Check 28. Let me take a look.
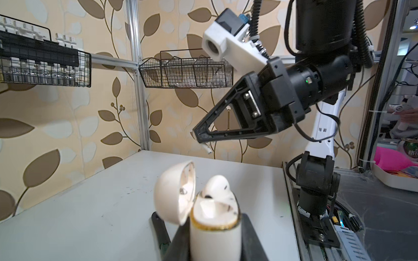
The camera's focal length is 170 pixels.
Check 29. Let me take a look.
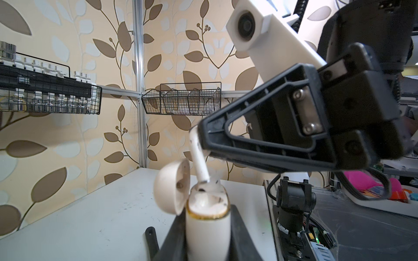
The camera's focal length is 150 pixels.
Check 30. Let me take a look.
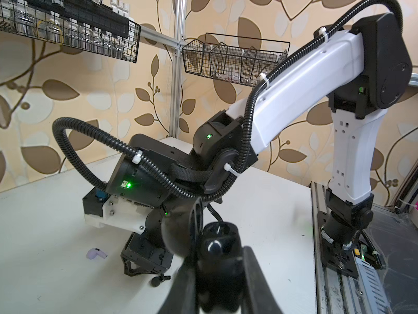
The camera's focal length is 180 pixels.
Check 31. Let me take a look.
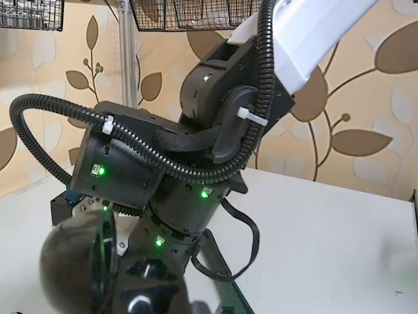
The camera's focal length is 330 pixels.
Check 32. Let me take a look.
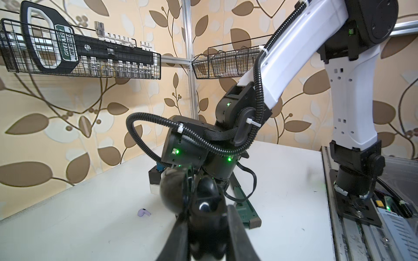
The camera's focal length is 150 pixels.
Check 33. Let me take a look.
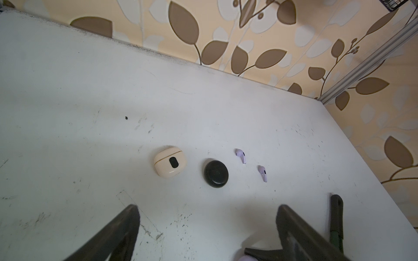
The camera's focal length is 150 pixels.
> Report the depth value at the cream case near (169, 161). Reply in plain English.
That's 9.7 inches.
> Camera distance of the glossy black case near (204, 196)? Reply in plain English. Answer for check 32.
Looks like 3.5 inches.
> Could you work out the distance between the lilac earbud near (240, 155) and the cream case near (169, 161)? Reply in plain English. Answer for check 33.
~6.7 inches
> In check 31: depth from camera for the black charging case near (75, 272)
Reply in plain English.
3.2 inches.
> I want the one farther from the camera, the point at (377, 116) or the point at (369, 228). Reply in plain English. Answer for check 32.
I'd go with the point at (377, 116).
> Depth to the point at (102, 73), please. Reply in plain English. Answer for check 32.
16.6 inches from the camera.
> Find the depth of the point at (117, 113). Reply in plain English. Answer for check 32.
Approximately 24.3 inches.
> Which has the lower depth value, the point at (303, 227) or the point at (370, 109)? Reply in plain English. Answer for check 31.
The point at (303, 227), by the look of it.
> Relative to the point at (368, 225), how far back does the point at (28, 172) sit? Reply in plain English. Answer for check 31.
My estimate is 3.9 inches.
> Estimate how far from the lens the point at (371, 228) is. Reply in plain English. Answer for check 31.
It's 23.9 inches away.
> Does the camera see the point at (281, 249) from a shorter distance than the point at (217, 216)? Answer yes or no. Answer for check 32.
no
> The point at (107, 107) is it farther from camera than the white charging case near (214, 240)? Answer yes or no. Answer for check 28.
yes
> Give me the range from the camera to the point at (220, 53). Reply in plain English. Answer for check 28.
7.8 inches from the camera.
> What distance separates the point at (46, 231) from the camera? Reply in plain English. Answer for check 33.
That's 6.7 inches.
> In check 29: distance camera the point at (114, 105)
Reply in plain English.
28.8 inches from the camera.
